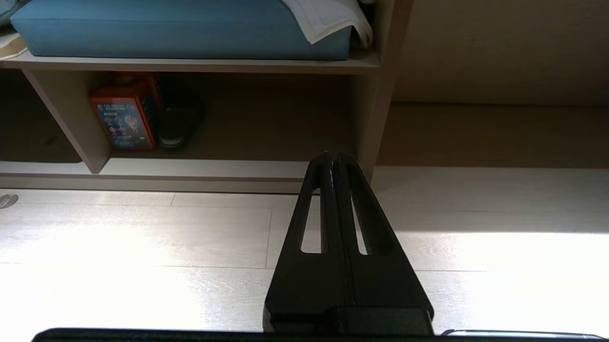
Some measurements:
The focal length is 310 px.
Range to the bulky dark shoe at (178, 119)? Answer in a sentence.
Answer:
The estimated depth of the bulky dark shoe at (178, 119) from the camera is 1.010 metres.
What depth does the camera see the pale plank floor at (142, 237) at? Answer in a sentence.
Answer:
Relative to the camera, the pale plank floor at (142, 237) sits at a depth of 0.862 metres.
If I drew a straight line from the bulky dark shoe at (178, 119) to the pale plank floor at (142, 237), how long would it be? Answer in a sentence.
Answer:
The pale plank floor at (142, 237) lies at a distance from the bulky dark shoe at (178, 119) of about 0.388 metres.
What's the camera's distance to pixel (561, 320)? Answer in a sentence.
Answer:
From the lens, pixel (561, 320) is about 0.718 metres away.
